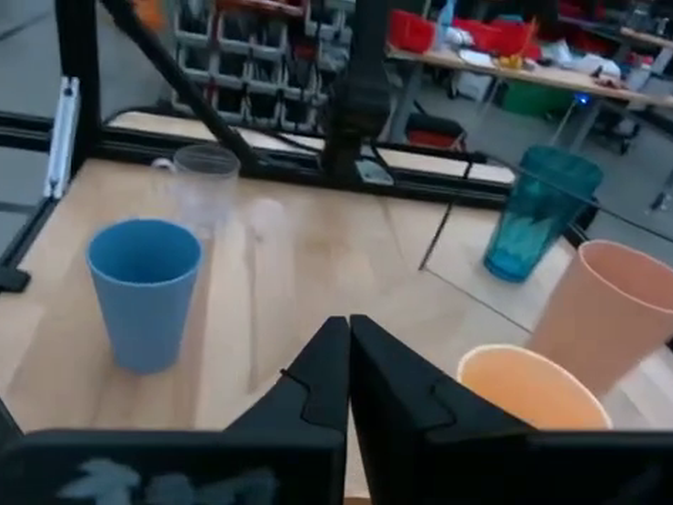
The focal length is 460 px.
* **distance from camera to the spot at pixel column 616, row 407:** 0.5 metres
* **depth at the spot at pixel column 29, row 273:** 0.4 metres
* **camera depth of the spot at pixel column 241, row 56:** 2.1 metres
